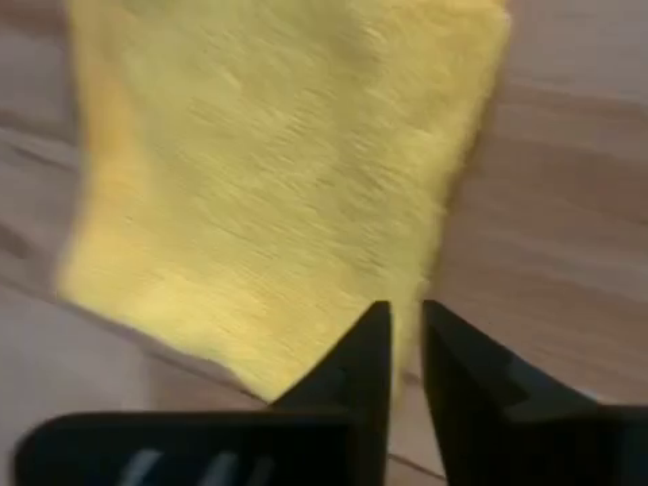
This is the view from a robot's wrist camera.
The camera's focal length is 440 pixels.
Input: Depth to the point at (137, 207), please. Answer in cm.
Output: It's roughly 20.3 centimeters from the lens.
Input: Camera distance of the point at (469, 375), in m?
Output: The depth is 0.066 meters.
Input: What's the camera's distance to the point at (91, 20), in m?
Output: Somewhere near 0.186 meters.
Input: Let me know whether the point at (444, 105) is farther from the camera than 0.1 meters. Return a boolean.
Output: True
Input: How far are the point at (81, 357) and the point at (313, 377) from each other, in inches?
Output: Approximately 9.4 inches.
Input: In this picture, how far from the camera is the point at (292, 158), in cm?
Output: The point at (292, 158) sits about 15.6 centimeters away.
